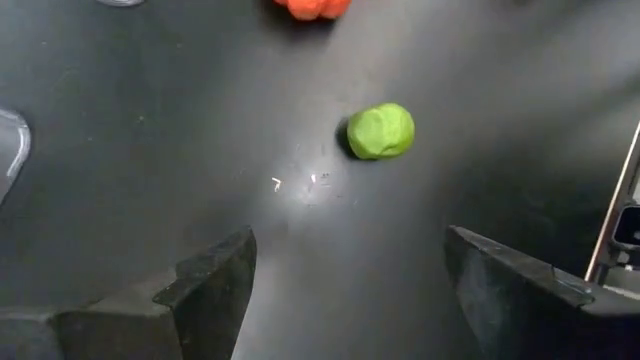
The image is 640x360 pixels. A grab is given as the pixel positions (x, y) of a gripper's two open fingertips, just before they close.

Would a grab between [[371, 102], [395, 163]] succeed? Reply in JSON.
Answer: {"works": true}

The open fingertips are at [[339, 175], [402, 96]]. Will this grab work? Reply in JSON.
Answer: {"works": true}

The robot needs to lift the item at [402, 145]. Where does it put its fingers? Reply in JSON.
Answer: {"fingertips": [[372, 99], [373, 173]]}

